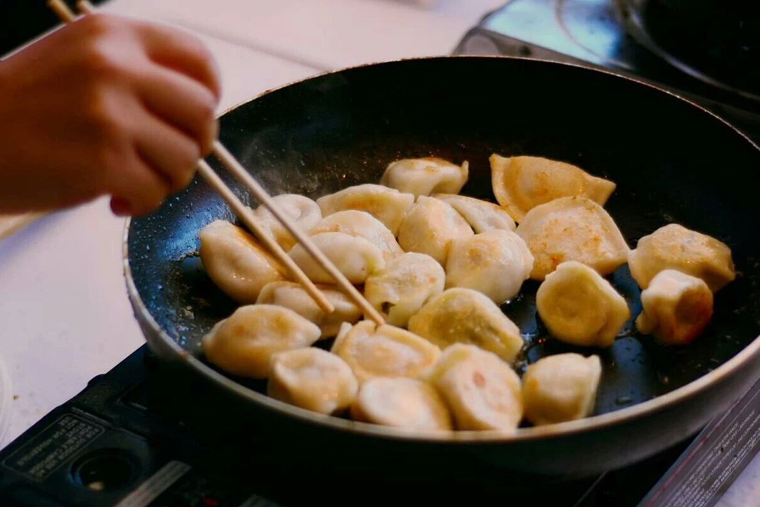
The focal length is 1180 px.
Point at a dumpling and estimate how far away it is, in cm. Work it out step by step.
Pixel: (542, 182)
Edges: (491, 181), (613, 186)
Size in the image = sqrt((613 - 491)^2 + (186 - 181)^2) = 122 px
Actual size ≈ 6.3 cm
Distance = focal length * actual size / size in the image = 1180 * 6.3 / 122 = 60.9 cm
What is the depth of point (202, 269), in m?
0.57
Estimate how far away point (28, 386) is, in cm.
57.5
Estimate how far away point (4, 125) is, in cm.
39.6
